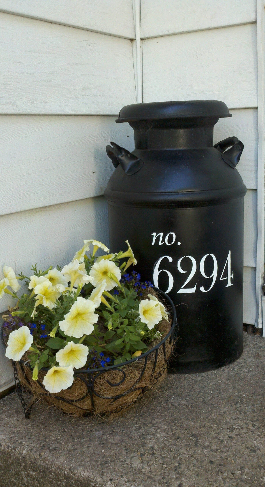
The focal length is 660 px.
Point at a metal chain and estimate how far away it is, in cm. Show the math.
Pixel: (20, 392)
Endpoints: (11, 360), (28, 417)
Size in the image = sqrt((28 - 11)^2 + (417 - 360)^2) = 59 px
True size: about 13.0 cm
Distance = focal length * true size / size in the image = 660 * 13.0 / 59 = 145.4 cm
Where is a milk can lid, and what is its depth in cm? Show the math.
Pixel: (173, 110)
Endpoints: (119, 113), (227, 107)
Size in the image = sqrt((227 - 119)^2 + (113 - 107)^2) = 108 px
True size: about 23.9 cm
Distance = focal length * true size / size in the image = 660 * 23.9 / 108 = 146.1 cm
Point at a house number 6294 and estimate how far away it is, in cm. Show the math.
Pixel: (194, 268)
Endpoints: (153, 274), (233, 272)
Size in the image = sqrt((233 - 153)^2 + (274 - 272)^2) = 80 px
True size: about 18.4 cm
Distance = focal length * true size / size in the image = 660 * 18.4 / 80 = 151.8 cm
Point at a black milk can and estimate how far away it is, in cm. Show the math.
Pixel: (184, 223)
Endpoints: (161, 104), (214, 367)
Size in the image = sqrt((214 - 161)^2 + (367 - 104)^2) = 268 px
True size: about 61.6 cm
Distance = focal length * true size / size in the image = 660 * 61.6 / 268 = 151.7 cm
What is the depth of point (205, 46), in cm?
165.7
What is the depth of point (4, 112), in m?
1.416
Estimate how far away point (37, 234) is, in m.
1.545
